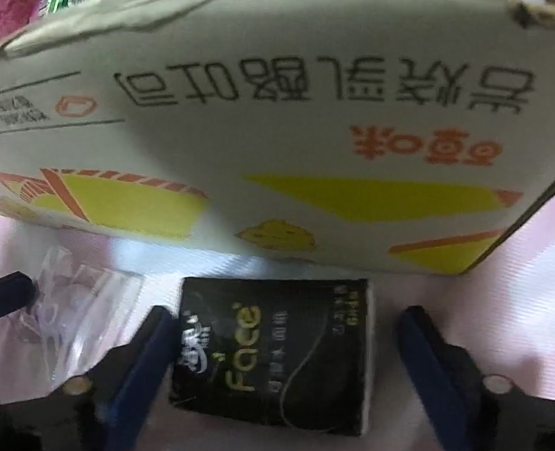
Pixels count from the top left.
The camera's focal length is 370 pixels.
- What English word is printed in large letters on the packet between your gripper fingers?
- It has the word "Face" printed on it.
- As seen in the photo, which lies farther from the camera: the spot at 423,187 or the black tissue pack at 274,356?
- the black tissue pack at 274,356
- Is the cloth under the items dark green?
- No, it's a pale pinkish white.
- The spot at 361,394 or the spot at 336,259: which one is nearer the camera?
- the spot at 361,394
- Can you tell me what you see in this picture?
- A small black packet with gold lettering lies between two dark gripper fingers on a pale cloth, with a white and yellow box bearing Chinese characters behind it and a piece of clear plastic to the left.
